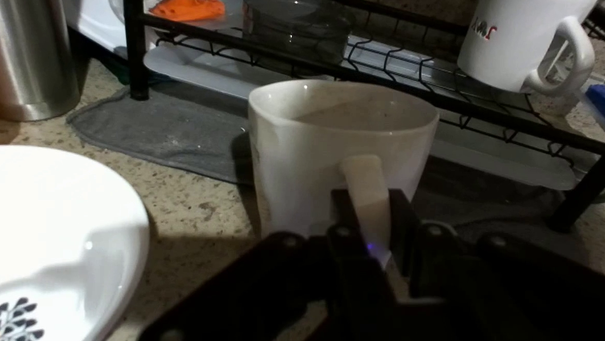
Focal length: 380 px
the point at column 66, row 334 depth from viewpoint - 185 mm
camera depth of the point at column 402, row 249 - 143 mm
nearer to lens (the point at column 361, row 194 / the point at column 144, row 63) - the point at column 361, row 194
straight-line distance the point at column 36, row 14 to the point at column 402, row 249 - 307 mm
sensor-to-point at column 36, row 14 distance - 278 mm
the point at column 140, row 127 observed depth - 312 mm
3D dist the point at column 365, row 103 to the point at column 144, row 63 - 201 mm
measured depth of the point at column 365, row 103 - 234 mm
